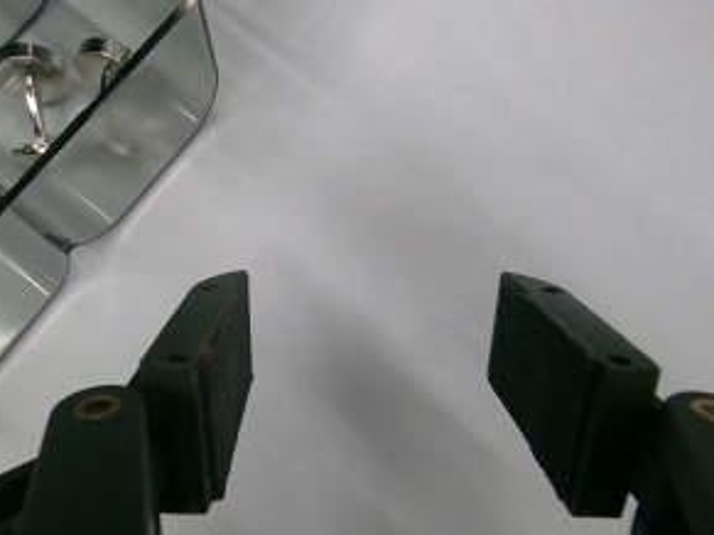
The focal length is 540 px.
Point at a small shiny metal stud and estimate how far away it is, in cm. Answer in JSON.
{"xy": [104, 55], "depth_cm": 15.3}
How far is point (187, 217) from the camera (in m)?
0.148
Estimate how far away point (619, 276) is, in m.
0.151
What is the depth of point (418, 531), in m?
0.138
